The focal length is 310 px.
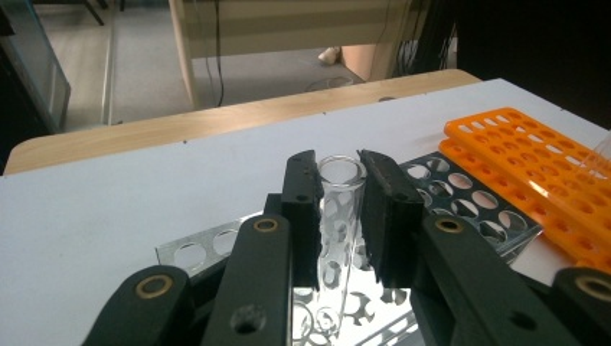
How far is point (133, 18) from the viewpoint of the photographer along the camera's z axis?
2990 mm

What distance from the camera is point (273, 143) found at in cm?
40.0

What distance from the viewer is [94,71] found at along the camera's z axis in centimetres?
206.0

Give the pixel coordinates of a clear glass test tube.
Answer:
[339,216]

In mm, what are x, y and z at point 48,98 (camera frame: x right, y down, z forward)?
(-1129, -326, 1361)

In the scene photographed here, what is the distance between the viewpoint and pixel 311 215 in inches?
3.22

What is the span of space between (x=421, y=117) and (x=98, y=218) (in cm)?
42.9

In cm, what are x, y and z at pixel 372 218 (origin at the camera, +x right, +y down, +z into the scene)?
(2.0, 1.3, 9.2)

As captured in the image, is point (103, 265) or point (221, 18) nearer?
point (103, 265)

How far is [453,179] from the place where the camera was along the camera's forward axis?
255mm

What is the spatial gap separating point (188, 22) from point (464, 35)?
120.9 centimetres

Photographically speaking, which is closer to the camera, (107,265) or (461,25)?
(107,265)

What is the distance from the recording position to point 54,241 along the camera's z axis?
0.271 meters

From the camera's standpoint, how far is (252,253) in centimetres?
6.5

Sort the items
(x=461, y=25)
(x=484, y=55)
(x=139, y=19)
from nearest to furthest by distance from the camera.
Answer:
(x=484, y=55) < (x=461, y=25) < (x=139, y=19)

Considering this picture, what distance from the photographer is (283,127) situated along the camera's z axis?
1.403ft

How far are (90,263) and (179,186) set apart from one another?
105 mm

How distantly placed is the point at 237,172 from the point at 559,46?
1181mm
